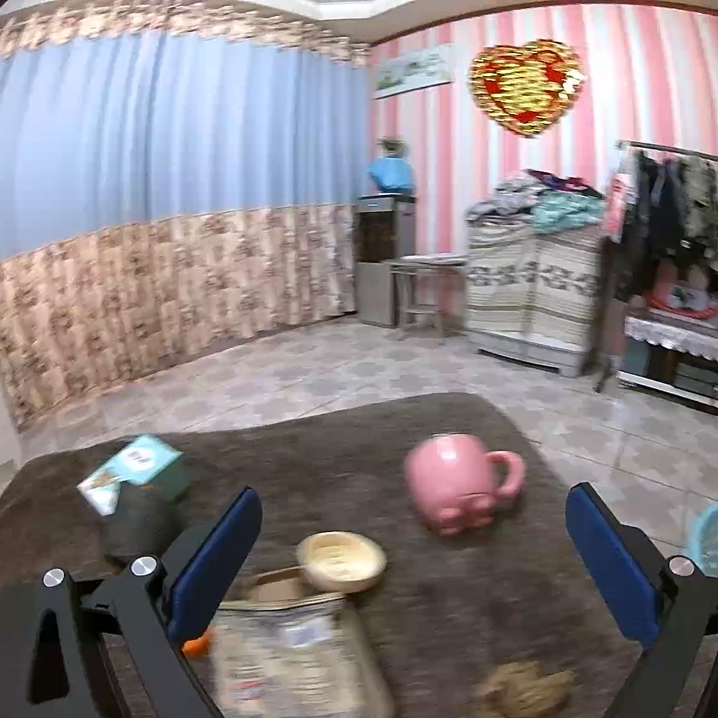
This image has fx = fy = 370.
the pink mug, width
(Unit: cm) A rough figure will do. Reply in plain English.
Around 8 cm, I'd say.
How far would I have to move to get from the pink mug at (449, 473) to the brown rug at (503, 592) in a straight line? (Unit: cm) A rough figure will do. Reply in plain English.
The distance is about 11 cm.
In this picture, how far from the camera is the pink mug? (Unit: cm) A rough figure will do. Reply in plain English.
It's about 31 cm away.
